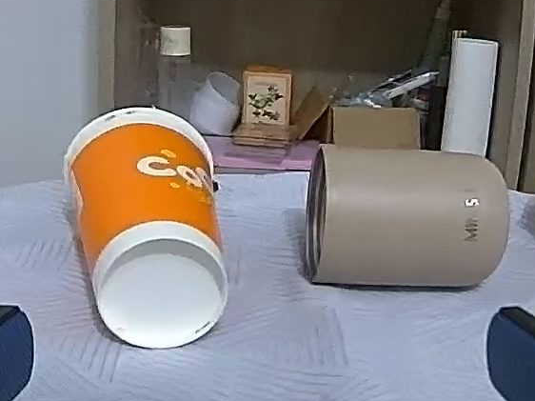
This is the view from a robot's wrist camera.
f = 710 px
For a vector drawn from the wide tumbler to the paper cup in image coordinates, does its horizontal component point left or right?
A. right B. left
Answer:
B
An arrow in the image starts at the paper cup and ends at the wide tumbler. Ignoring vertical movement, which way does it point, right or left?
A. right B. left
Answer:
A
